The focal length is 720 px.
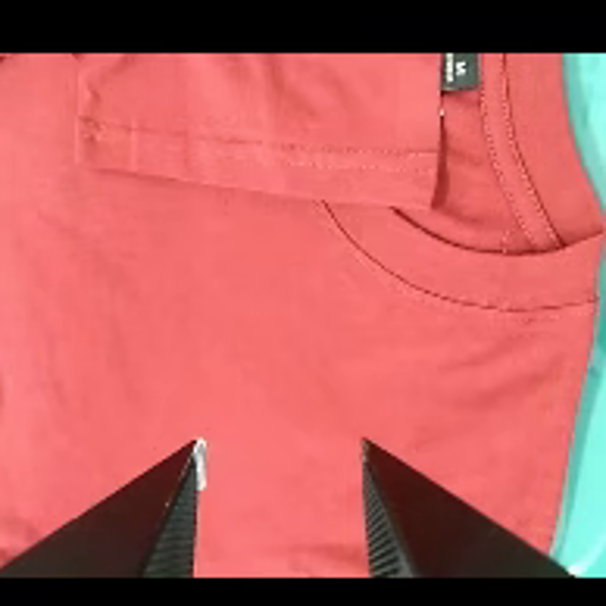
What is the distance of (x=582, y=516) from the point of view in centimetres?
30.9

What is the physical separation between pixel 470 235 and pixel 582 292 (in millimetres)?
48

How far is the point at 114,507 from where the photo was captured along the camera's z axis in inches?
4.86

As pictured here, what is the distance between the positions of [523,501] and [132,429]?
0.202 m

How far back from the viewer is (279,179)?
329 mm

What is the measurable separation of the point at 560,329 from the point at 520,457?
5.8cm

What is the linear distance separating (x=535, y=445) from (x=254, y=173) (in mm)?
171

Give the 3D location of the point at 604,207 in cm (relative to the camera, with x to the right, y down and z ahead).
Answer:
(11.3, -3.5, 28.6)

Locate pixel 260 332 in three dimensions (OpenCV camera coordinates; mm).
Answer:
(-20, 14, 347)

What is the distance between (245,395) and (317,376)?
0.137 ft

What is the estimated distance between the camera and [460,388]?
313mm

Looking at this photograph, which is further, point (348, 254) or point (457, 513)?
point (348, 254)

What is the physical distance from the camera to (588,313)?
0.293 m

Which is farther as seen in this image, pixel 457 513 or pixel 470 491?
pixel 470 491

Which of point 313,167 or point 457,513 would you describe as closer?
point 457,513

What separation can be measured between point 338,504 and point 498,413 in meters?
0.091

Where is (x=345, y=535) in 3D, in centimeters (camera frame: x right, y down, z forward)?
(2.1, 11.5, 34.9)

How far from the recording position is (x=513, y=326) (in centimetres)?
30.4

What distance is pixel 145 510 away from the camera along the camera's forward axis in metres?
0.123

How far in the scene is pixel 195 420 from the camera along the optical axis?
1.207ft

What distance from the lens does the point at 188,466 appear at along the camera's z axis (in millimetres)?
145
